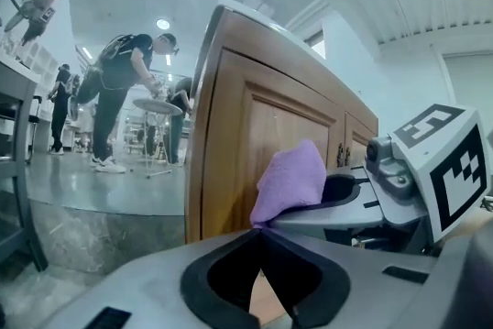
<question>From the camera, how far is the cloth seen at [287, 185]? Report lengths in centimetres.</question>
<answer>12.3</answer>
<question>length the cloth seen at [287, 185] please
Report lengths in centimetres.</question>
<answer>7.4</answer>
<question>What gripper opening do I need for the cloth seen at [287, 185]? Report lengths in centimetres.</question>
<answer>5.3</answer>
